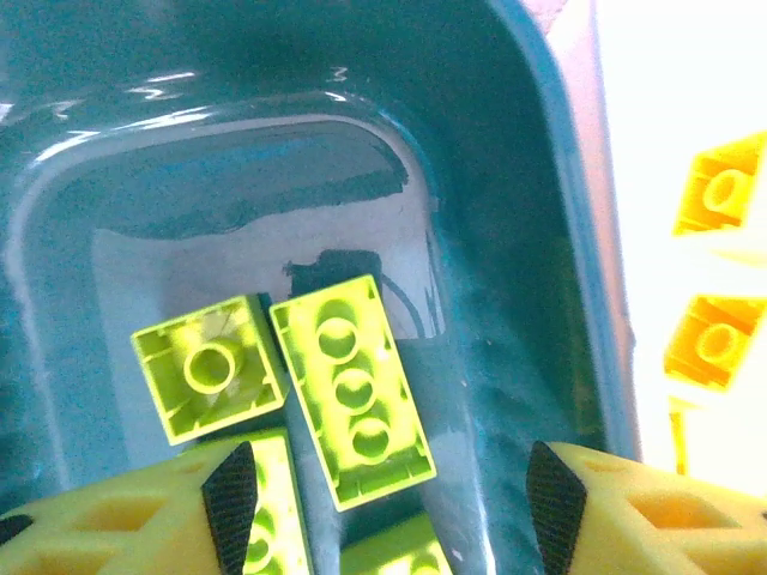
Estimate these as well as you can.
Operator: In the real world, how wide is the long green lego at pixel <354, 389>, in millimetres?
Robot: 32 mm
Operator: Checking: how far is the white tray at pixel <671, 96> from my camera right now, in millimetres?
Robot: 158 mm
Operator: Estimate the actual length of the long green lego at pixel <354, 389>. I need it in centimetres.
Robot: 6.4 cm
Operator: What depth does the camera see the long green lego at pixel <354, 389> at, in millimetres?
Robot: 141 mm
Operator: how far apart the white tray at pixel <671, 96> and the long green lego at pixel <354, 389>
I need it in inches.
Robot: 5.7 in
